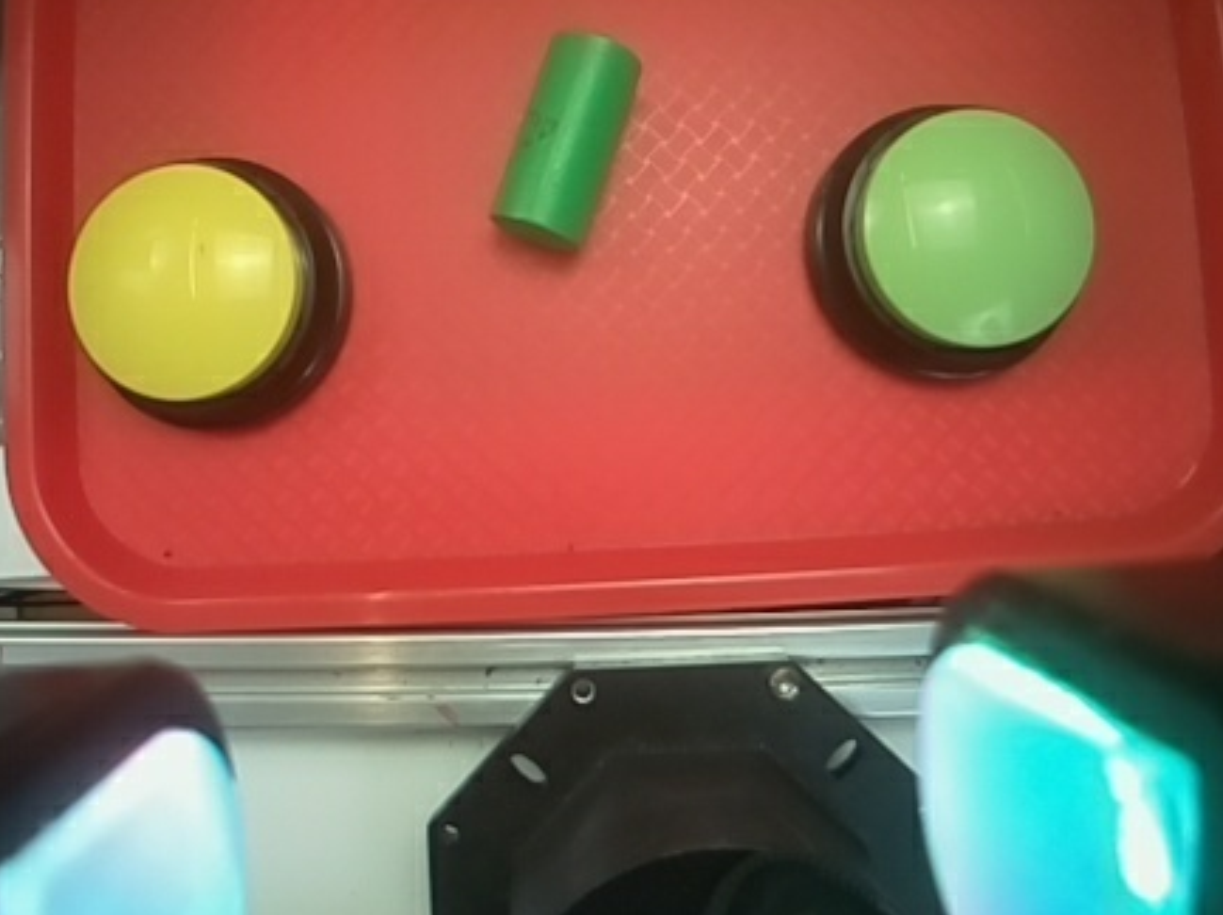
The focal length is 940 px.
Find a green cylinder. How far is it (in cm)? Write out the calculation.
Position in the image: (563, 136)
Opposite edges: (534, 239), (604, 38)
Span in the image = √((604 − 534)² + (239 − 38)²) = 213 px
Actual span ≈ 6.4 cm
Distance = focal length × actual span ÷ span in the image = 940 × 6.4 ÷ 213 = 28.2 cm
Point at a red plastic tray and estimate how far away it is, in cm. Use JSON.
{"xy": [105, 521], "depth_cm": 29.1}
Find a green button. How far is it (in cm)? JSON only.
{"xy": [970, 224], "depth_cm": 26.7}
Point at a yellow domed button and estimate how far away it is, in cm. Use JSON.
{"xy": [187, 278], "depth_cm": 26.4}
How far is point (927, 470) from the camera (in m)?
0.30
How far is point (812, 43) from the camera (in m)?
0.31
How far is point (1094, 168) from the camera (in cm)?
30.5
